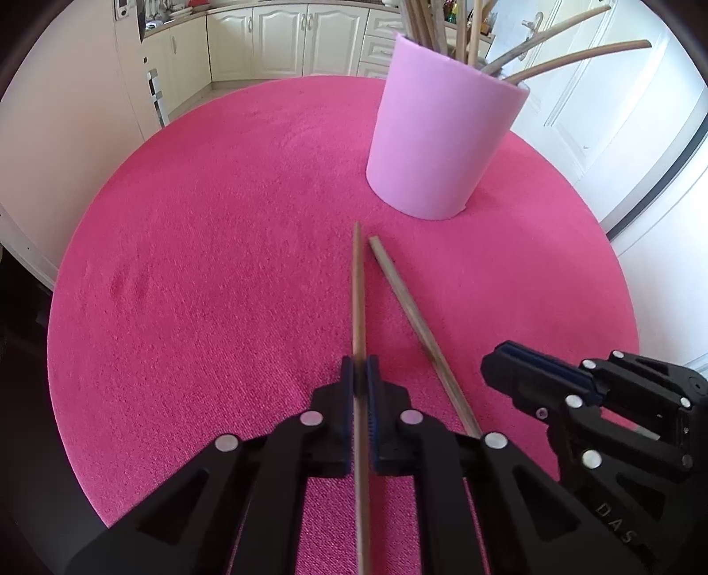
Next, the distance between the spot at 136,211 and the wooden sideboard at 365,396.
I don't see any wooden sideboard in this image.
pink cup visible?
Yes
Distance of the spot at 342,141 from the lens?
Estimated at 8.3 in.
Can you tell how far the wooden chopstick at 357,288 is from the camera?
Looks like 5.7 in.
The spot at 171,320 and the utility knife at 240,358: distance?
I can't answer that: there isn't a utility knife in the photo.
